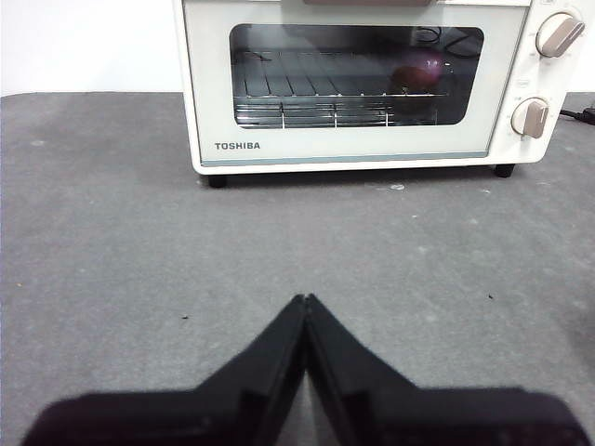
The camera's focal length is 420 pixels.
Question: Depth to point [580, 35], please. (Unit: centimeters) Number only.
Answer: 37.2

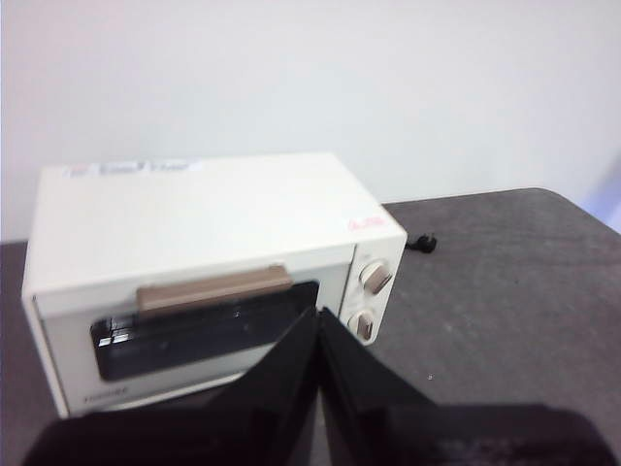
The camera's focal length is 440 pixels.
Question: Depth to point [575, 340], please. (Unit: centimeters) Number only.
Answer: 67.9

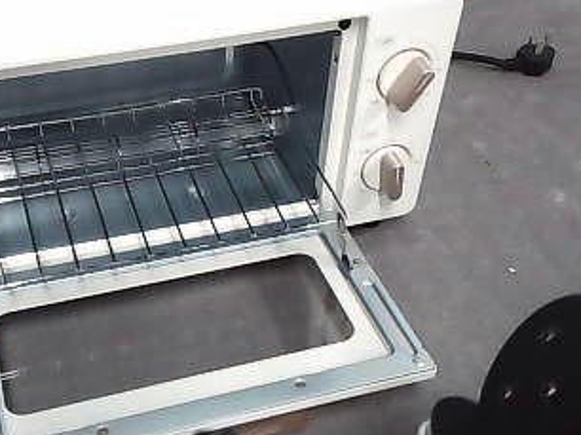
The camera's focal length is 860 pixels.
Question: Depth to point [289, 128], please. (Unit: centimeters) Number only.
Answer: 66.4

